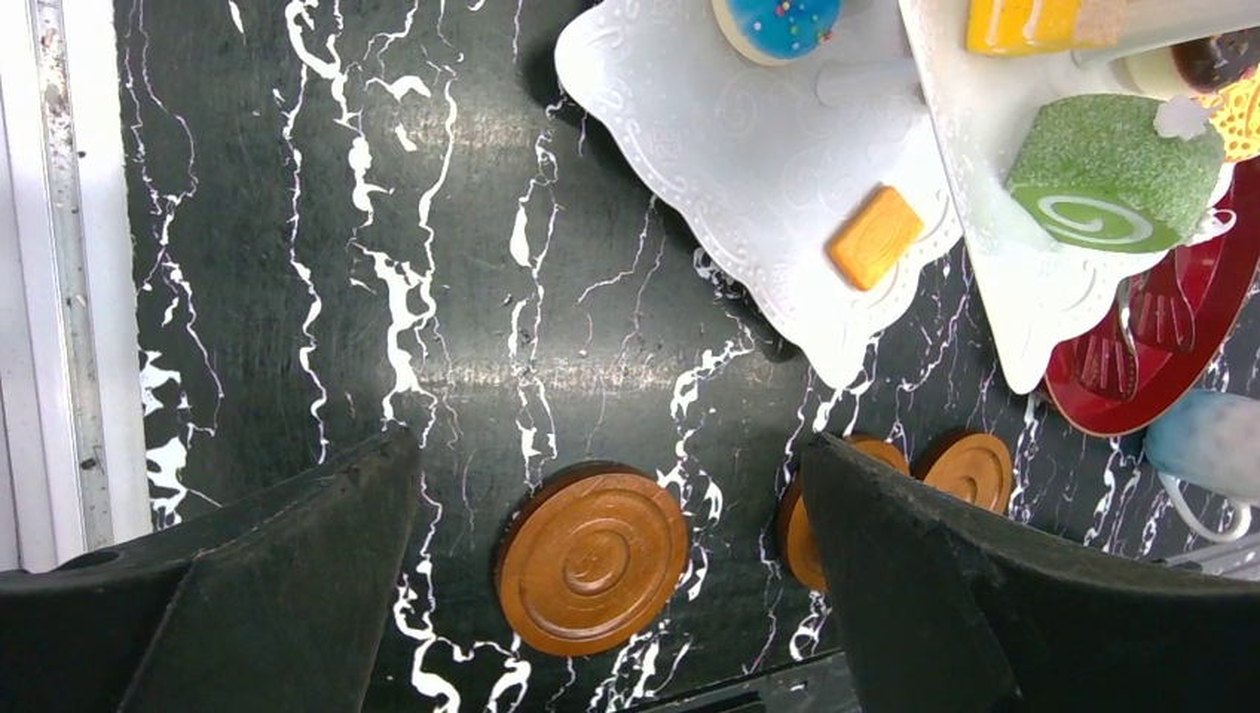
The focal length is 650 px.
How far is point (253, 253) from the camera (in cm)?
25.1
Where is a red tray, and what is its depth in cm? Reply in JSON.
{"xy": [1219, 263], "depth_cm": 55.0}
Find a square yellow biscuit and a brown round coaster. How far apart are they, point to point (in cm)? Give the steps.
Square yellow biscuit: pixel (872, 241), depth ≈ 36.9 cm
Brown round coaster: pixel (592, 557), depth ≈ 35.2 cm
Gap in the image plane ≈ 23.9 cm
Depth gap = 36.9 − 35.2 = 1.7 cm
Straight-line distance = √(gap in the image plane² + depth gap²) = √(23.9² + 1.7²) = 24.0 cm
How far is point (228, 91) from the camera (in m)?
0.23
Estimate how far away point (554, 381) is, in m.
0.32
